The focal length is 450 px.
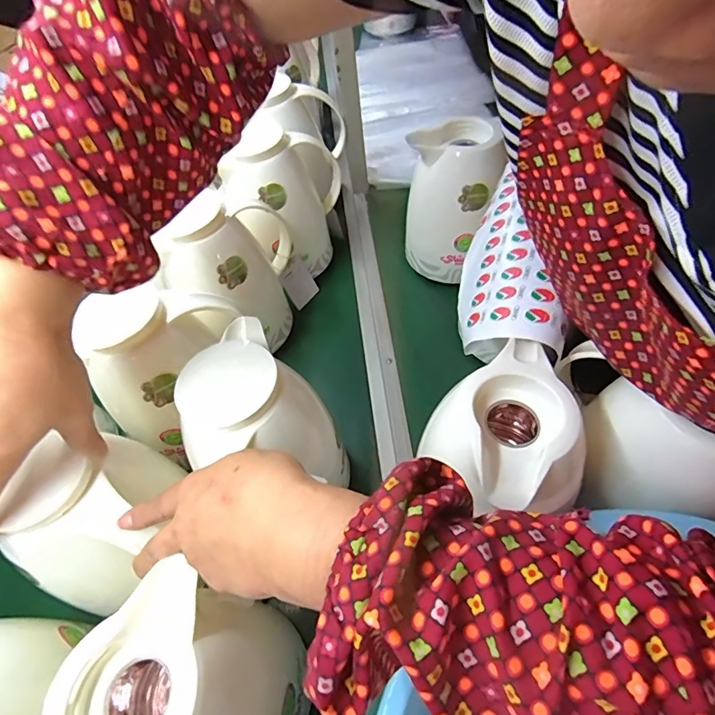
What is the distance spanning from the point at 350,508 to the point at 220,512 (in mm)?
81

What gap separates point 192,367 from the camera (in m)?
0.374

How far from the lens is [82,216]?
247 mm

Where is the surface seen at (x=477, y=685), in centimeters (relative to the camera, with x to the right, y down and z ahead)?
(5.0, 13.8, 18.9)

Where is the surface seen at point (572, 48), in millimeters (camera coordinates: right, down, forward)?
(104, -149, 215)

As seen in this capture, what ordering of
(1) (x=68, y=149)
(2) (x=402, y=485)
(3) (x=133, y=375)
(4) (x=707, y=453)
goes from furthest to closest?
(3) (x=133, y=375) → (4) (x=707, y=453) → (1) (x=68, y=149) → (2) (x=402, y=485)

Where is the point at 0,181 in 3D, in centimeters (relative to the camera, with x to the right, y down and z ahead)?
(-18.0, -8.8, 22.5)

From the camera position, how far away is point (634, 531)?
210 millimetres

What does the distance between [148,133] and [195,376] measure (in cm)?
17.9

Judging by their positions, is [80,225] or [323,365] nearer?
[80,225]

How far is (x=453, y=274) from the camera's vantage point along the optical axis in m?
0.663

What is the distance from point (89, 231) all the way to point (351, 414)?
39.3 centimetres

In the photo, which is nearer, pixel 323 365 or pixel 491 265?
pixel 491 265

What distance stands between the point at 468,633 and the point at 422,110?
43.62 inches

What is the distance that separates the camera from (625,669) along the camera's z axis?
0.161 m

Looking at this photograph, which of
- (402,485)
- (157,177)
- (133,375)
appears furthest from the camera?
(133,375)

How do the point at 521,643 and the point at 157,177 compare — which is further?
the point at 157,177

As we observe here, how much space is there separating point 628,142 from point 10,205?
0.325 meters

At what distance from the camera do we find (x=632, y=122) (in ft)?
0.745

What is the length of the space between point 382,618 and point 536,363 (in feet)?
0.797

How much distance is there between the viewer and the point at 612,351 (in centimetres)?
32.9

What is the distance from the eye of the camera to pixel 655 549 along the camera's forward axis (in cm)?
20.0

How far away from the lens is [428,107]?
3.448 feet
